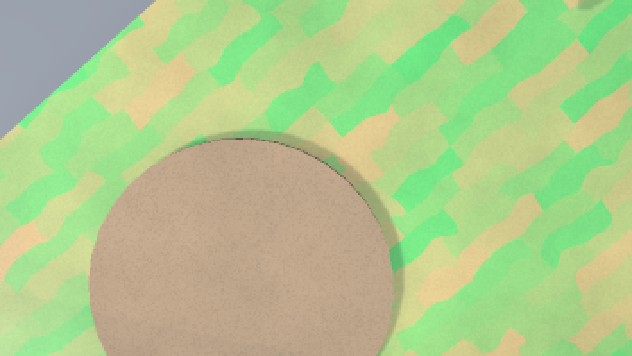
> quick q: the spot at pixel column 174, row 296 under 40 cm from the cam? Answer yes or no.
yes
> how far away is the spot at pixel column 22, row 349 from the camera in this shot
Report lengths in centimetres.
Approximately 26.3 cm.
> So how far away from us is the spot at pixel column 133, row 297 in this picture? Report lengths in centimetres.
Its depth is about 25.5 cm.
